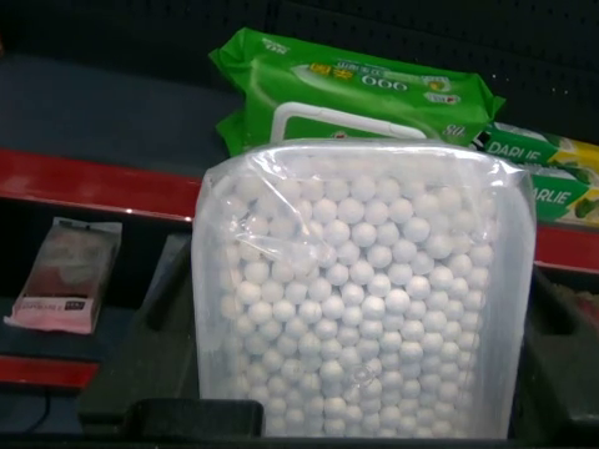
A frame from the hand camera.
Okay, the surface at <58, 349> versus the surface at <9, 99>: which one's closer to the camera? the surface at <9, 99>
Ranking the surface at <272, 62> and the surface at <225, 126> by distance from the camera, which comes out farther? the surface at <225, 126>
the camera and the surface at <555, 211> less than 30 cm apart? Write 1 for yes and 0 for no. 0
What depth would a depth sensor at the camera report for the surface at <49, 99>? 38.7 cm
